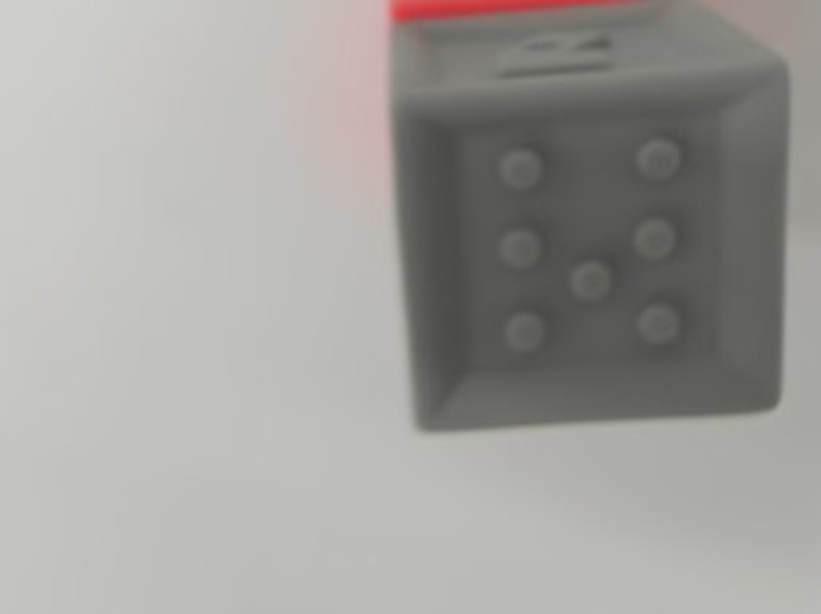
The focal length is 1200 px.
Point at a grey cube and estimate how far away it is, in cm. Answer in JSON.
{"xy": [594, 148], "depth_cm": 17.1}
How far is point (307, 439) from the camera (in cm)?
29.8
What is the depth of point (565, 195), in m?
0.173
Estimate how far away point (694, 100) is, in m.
0.168
